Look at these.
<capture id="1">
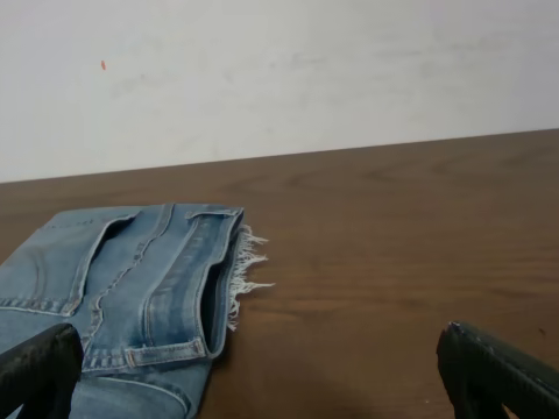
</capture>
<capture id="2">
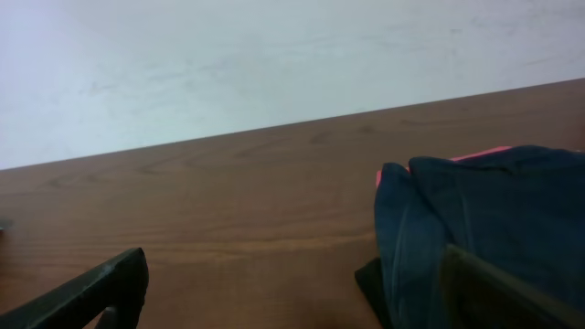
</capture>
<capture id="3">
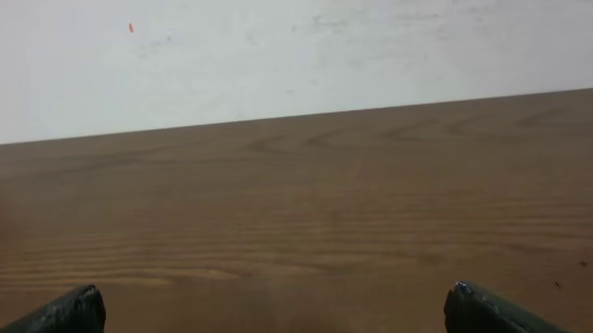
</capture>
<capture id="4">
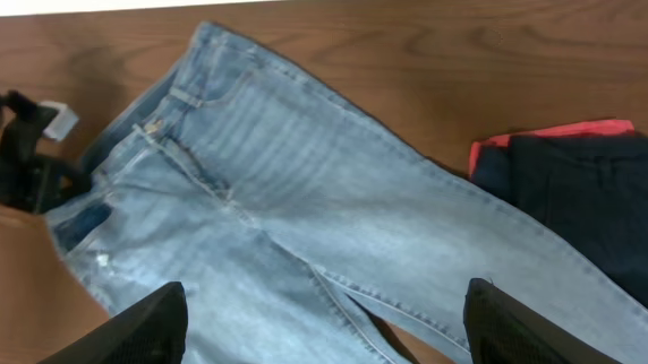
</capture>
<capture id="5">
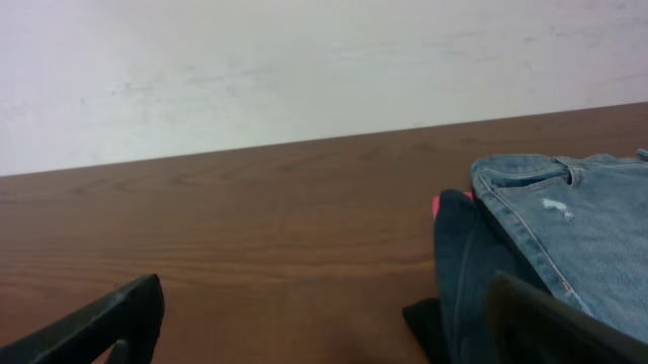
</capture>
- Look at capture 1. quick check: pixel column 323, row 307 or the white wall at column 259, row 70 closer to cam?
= pixel column 323, row 307
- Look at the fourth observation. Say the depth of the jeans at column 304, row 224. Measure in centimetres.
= 44.8
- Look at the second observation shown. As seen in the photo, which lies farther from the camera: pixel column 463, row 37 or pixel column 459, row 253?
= pixel column 463, row 37
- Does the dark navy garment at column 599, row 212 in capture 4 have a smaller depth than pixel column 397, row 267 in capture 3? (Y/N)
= N
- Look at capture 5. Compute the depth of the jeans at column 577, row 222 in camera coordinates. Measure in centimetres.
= 26.4
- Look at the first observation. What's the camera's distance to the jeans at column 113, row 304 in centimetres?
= 26.0
